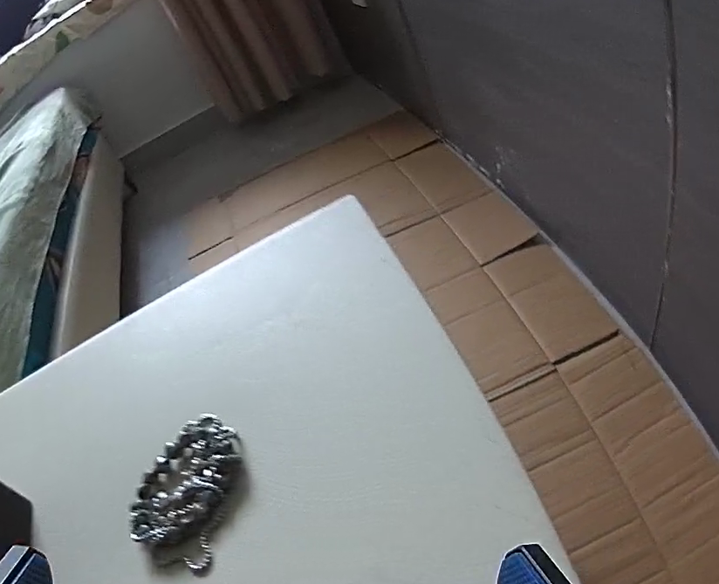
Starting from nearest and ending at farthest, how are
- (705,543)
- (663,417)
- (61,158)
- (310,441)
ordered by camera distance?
(310,441)
(705,543)
(663,417)
(61,158)

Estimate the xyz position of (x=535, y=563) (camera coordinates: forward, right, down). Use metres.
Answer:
(0.094, 0.037, 0.052)

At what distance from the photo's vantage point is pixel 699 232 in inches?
19.95

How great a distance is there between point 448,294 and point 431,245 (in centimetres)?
13.6

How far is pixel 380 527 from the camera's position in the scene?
211 millimetres

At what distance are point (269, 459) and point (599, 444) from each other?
0.544 meters

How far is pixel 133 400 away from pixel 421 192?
918mm

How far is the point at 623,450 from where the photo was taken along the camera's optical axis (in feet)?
2.052

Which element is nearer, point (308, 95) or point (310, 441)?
point (310, 441)

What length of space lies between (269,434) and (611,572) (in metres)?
0.501

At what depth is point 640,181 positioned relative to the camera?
58.6cm

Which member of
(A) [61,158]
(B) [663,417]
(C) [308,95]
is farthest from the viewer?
(C) [308,95]

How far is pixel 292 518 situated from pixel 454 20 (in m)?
0.878

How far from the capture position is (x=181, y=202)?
4.921 feet

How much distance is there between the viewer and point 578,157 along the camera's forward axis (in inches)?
27.94

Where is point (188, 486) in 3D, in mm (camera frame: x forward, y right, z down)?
(249, -86, 97)

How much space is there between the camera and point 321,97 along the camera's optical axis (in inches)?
66.70

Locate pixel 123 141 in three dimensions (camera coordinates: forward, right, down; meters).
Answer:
(1.682, -0.780, -0.548)

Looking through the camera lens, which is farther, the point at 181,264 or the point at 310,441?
the point at 181,264

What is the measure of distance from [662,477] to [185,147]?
170.9 centimetres

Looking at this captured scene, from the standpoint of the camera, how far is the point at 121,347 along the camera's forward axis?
14.30 inches

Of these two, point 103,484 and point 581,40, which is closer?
point 103,484

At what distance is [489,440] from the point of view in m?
0.223
